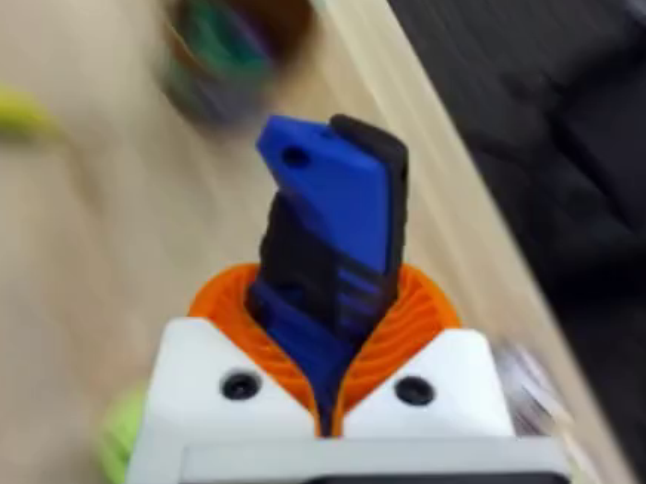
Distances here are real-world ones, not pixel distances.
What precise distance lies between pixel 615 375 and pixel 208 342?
188.1 cm

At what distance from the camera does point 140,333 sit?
16.45 inches

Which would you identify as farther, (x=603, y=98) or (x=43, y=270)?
(x=603, y=98)

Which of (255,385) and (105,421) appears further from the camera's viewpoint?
(105,421)

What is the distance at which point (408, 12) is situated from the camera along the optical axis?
6.176 feet

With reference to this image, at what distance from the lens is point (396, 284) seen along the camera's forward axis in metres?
0.16

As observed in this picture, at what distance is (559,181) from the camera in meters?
1.73

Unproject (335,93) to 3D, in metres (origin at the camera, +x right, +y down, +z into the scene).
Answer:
(0.013, -0.153, 0.557)

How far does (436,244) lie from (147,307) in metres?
0.29

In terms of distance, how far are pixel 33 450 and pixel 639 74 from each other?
147.5 cm

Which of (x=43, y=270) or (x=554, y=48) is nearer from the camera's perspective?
(x=43, y=270)

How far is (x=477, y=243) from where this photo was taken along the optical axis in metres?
0.58

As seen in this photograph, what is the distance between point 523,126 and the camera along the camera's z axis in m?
1.92

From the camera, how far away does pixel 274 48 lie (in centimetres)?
45.3

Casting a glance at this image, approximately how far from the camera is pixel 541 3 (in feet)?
7.16

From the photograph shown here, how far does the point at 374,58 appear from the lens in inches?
23.24

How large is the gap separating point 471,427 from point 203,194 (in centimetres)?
38.8

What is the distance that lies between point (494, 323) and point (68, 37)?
48.3cm

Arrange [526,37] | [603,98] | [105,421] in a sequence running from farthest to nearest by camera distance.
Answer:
[526,37], [603,98], [105,421]

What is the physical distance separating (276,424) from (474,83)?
195.1cm

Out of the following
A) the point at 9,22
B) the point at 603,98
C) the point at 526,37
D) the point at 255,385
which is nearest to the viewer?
the point at 255,385

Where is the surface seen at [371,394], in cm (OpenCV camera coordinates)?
(1.1, 3.6, 12.9)

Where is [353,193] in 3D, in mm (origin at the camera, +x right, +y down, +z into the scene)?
(8, -14, 150)
